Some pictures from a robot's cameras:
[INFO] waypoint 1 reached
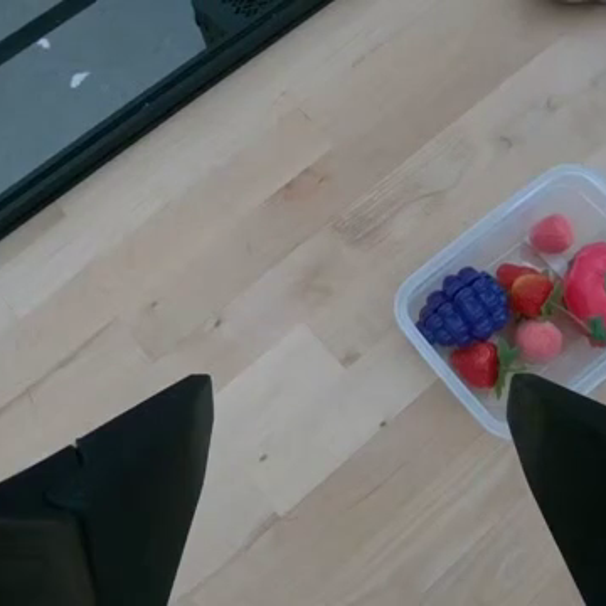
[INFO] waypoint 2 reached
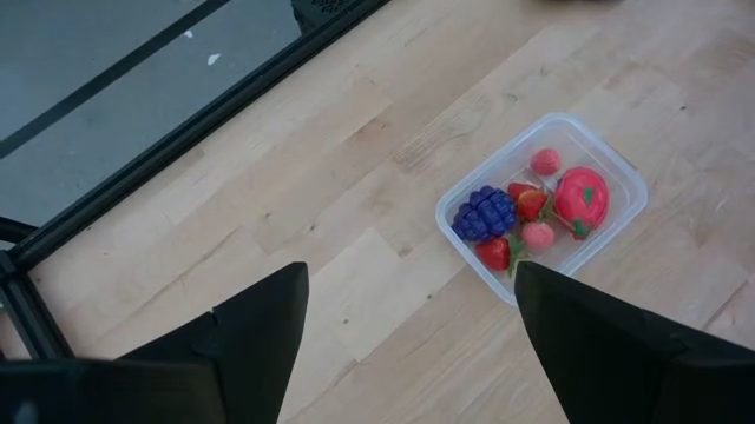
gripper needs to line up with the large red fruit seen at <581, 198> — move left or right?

Right

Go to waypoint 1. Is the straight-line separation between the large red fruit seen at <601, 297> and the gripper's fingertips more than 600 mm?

Nope

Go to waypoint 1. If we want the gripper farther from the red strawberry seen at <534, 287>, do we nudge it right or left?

Left

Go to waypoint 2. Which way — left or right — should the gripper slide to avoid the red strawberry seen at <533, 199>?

Left

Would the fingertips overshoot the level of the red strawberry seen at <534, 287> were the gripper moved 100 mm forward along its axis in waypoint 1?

Nope

